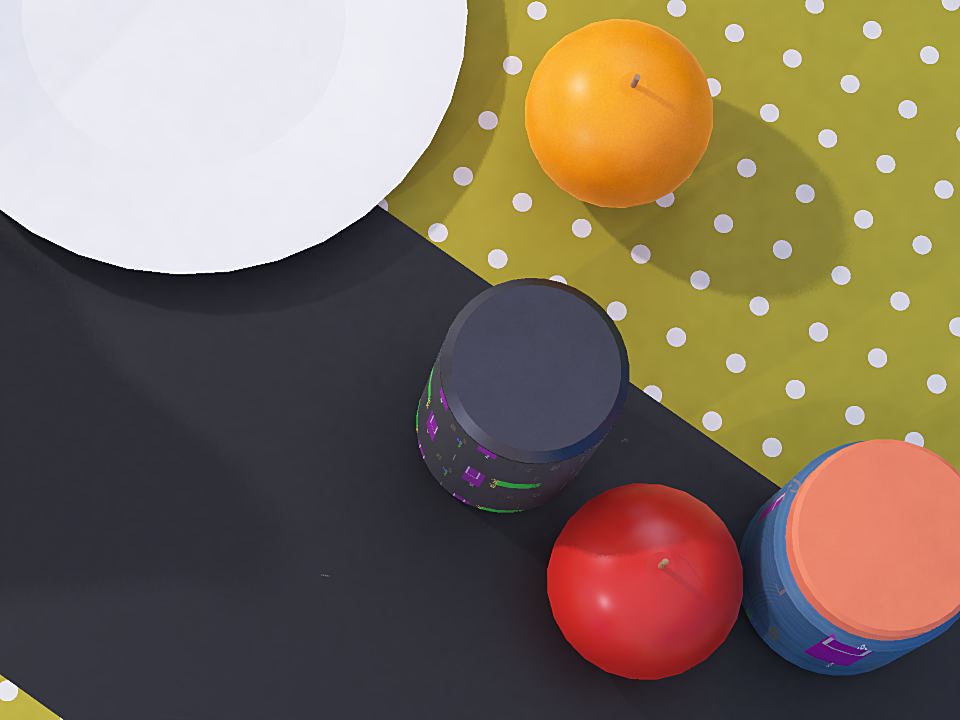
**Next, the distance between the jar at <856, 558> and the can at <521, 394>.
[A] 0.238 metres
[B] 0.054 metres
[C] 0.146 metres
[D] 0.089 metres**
[C]

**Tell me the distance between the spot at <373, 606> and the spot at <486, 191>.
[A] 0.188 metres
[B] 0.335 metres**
[A]

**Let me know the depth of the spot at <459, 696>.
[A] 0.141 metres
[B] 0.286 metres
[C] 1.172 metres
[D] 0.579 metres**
[C]

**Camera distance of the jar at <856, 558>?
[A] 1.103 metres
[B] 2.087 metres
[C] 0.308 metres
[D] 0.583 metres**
[A]

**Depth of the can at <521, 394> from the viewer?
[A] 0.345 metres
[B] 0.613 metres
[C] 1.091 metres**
[C]

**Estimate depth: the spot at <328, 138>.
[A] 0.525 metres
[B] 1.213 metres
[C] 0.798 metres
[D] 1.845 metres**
[B]

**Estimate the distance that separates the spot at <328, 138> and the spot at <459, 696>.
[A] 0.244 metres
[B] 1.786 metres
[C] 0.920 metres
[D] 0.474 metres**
[A]

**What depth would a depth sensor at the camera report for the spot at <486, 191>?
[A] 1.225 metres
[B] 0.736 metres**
[A]

